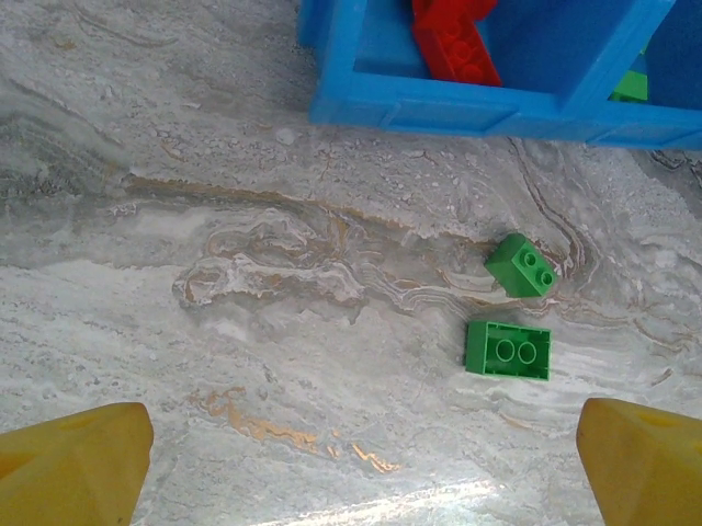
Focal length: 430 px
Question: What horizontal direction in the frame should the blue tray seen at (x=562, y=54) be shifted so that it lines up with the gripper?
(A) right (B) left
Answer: B

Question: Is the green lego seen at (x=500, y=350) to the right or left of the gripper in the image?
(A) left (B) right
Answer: B

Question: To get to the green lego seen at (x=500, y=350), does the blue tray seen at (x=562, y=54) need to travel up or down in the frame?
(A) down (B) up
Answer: A

